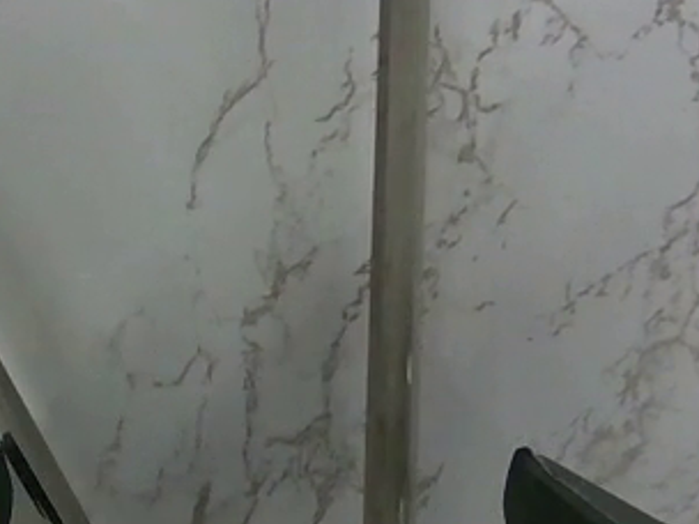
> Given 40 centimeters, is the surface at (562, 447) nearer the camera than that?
yes
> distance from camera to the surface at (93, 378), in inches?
Estimated at 6.0 inches.
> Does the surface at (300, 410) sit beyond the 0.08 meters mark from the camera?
yes
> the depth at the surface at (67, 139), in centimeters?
Approximately 15.4 centimeters.
